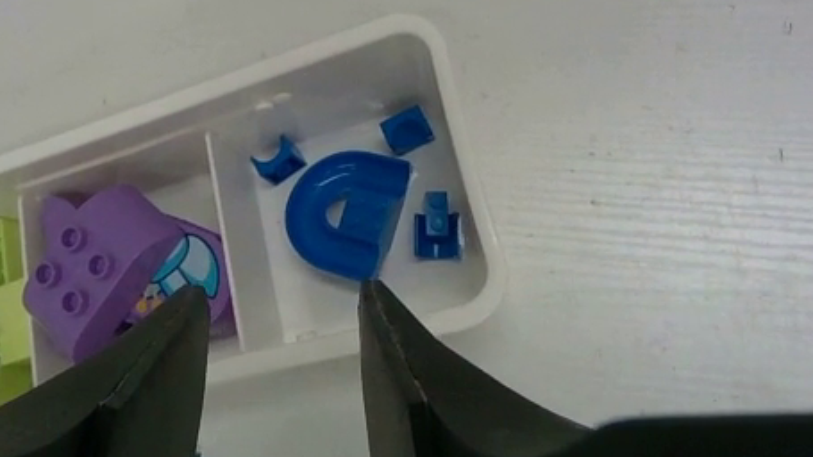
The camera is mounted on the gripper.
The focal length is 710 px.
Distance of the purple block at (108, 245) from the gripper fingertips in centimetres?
11.5

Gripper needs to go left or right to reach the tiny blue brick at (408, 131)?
right

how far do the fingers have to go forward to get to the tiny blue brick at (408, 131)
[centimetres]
10.7

